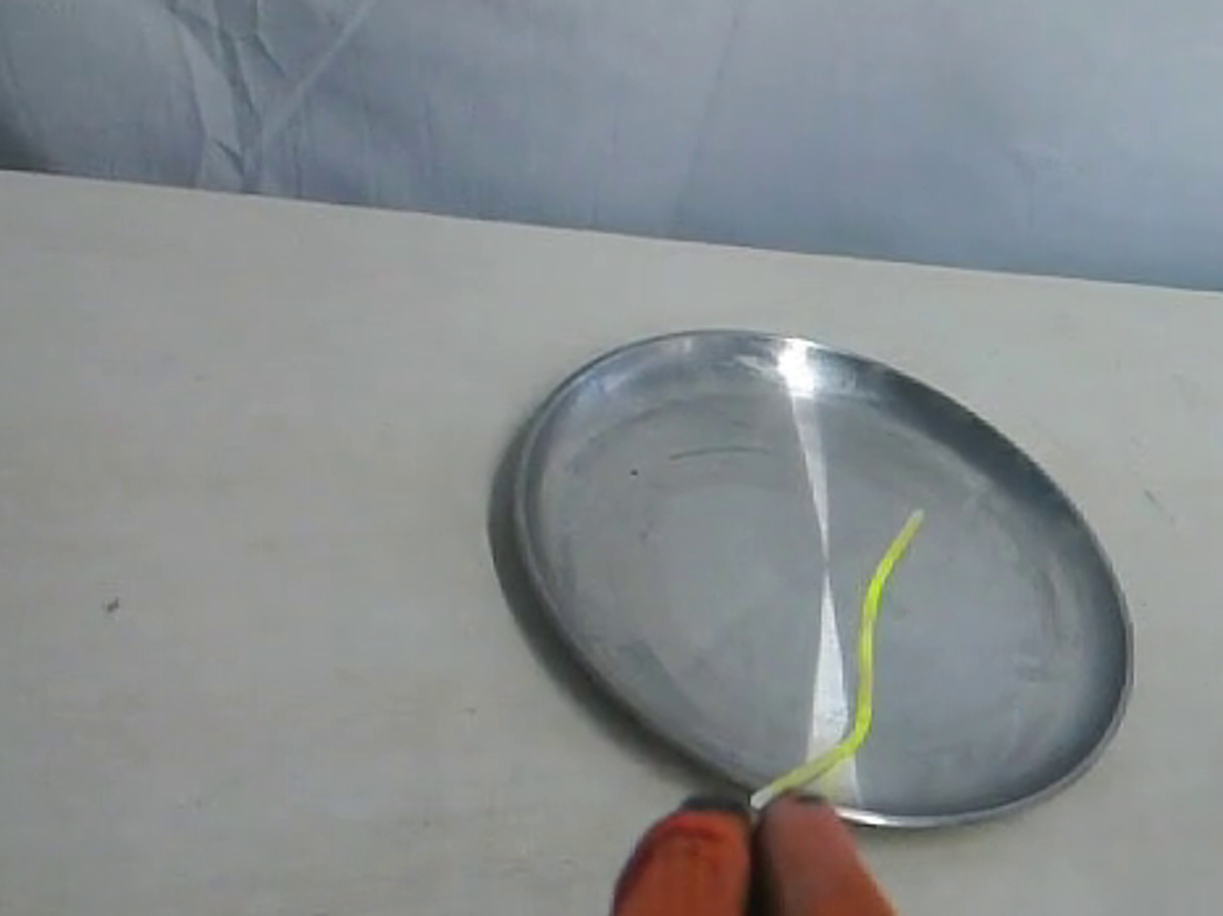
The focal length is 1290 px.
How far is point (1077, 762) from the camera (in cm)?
47.4
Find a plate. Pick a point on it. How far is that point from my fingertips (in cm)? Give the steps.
Where the fingertips would meet: at (765, 887), depth ≈ 12.0 cm
Plate: at (712, 489), depth ≈ 52.9 cm
Forward = object depth - fingertip depth = 52.9 - 12.0 = 40.9 cm
Right of the fingertips ≈ -1.6 cm
Down from the fingertips ≈ -5.4 cm
Distance = √(forward² + right² + down²) = √(40.9² + (-1.6)² + (-5.4)²) = 41.3 cm
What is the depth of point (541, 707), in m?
0.431
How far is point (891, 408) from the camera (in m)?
0.596
